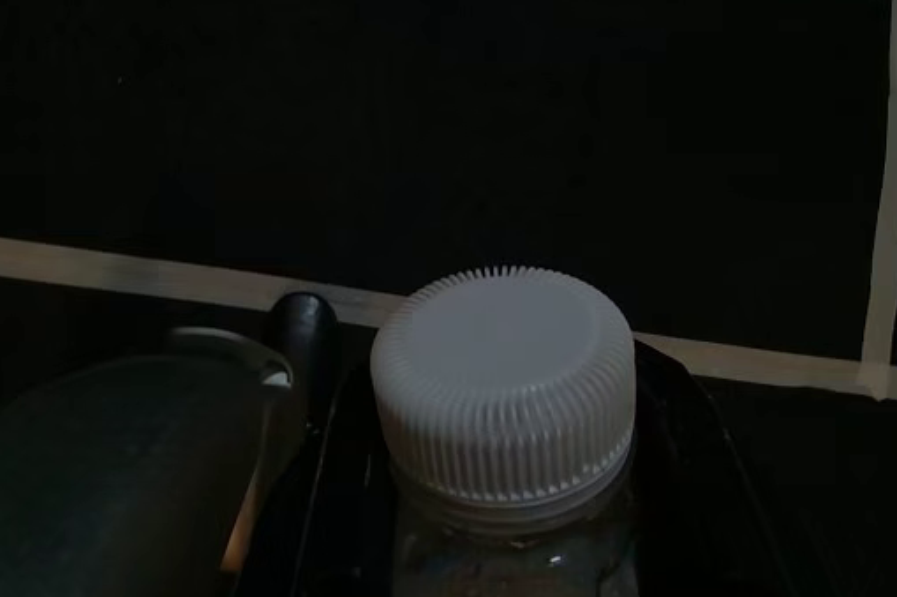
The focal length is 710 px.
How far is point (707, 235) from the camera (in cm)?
66.7
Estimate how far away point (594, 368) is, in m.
0.07
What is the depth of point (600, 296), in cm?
7.9
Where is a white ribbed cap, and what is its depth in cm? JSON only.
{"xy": [501, 367], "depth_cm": 7.0}
